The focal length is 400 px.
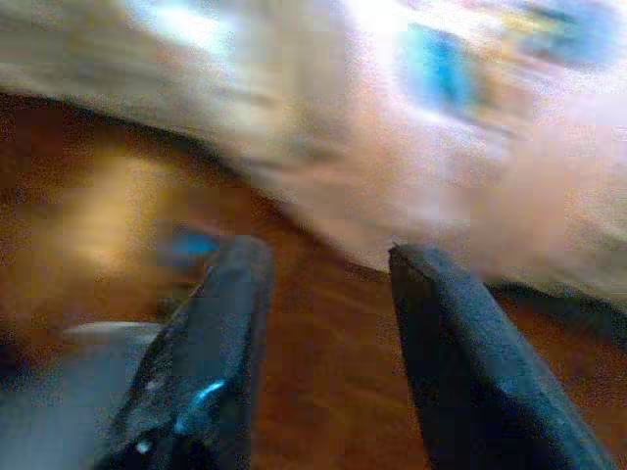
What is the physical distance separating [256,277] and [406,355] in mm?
39

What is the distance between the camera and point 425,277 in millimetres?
76

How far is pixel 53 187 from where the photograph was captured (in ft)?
2.946

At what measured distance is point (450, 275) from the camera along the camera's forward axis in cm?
7.4

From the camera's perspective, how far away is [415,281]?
0.263ft

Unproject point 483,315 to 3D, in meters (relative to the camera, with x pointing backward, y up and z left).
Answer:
(-0.064, -0.014, -0.028)

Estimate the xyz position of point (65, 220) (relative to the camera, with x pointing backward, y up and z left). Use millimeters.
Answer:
(-896, 21, 569)

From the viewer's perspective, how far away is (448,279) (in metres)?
0.073

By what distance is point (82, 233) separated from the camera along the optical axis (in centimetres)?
89.3

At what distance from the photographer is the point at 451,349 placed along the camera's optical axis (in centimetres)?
6.4

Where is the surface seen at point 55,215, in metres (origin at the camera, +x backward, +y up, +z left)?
(-0.897, 0.032, 0.592)

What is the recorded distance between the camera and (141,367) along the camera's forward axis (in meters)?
0.061

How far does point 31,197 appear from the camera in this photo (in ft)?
2.947

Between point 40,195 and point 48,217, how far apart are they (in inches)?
2.17
